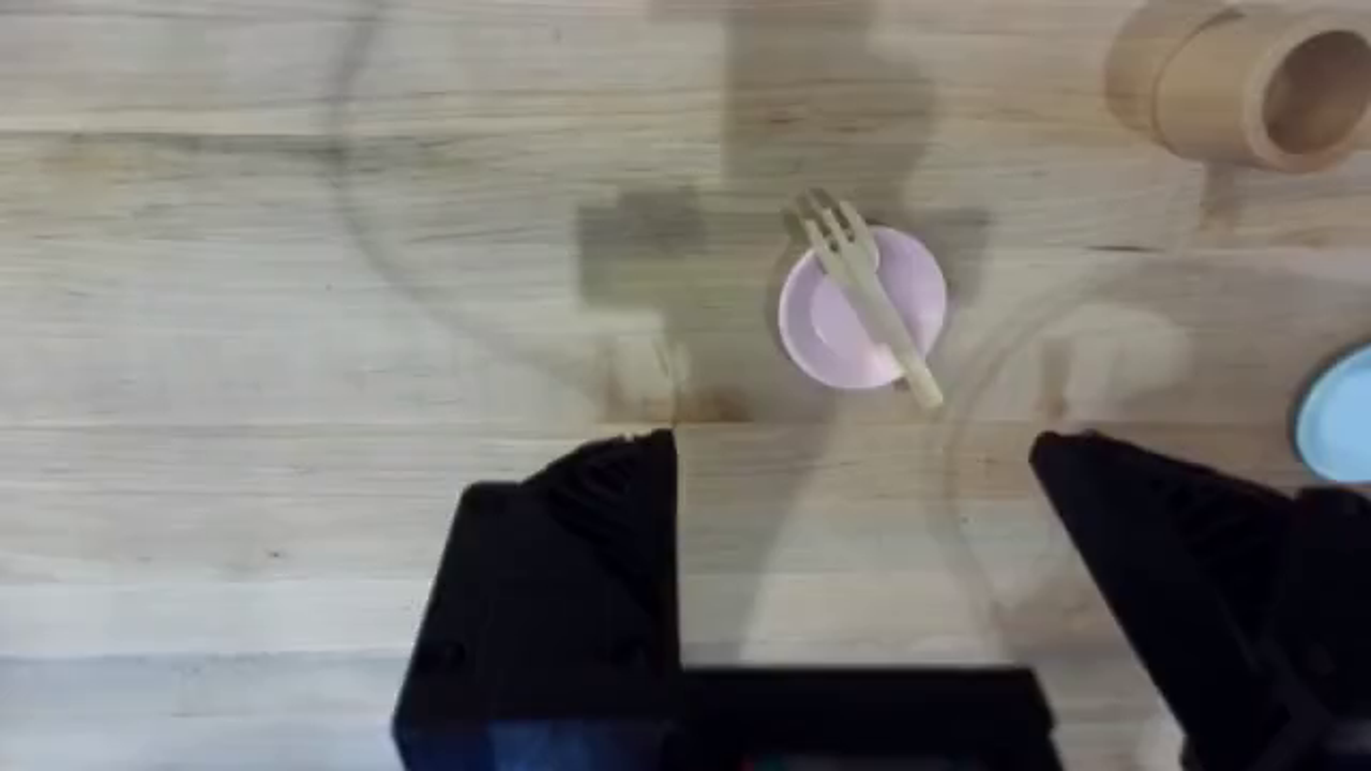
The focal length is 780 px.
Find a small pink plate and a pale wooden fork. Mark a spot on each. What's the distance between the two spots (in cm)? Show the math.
Small pink plate: at (825, 339), depth ~ 37.9 cm
Pale wooden fork: at (840, 236), depth ~ 34.8 cm
Difference across the image ~ 4.4 cm
Depth difference = 37.9 - 34.8 = 3.1 cm
Distance = sqrt(difference across the image**2 + depth difference**2) = sqrt(4.4**2 + 3.1**2) = 5.4 cm
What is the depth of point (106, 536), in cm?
40.7
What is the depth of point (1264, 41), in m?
0.29
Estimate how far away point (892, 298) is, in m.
0.37
